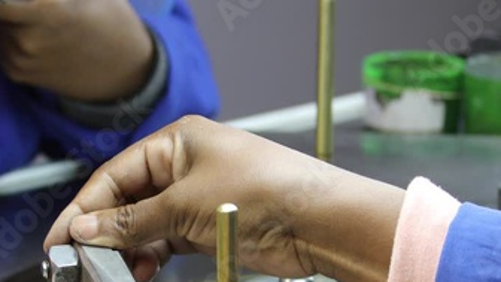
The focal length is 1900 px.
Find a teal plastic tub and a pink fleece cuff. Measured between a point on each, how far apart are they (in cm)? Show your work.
Teal plastic tub: at (413, 91), depth: about 170.6 cm
Pink fleece cuff: at (415, 276), depth: about 115.6 cm
Difference in the image plane: about 15.2 cm
Depth difference = 170.6 - 115.6 = 55.0 cm
Distance = sqrt(difference in the image plane^2 + depth difference^2) = sqrt(15.2^2 + 55.0^2) = 57.1 cm
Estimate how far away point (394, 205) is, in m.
1.20
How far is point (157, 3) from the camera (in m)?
1.73
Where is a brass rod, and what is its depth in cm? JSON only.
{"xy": [227, 264], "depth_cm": 105.9}
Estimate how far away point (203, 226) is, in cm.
122.0
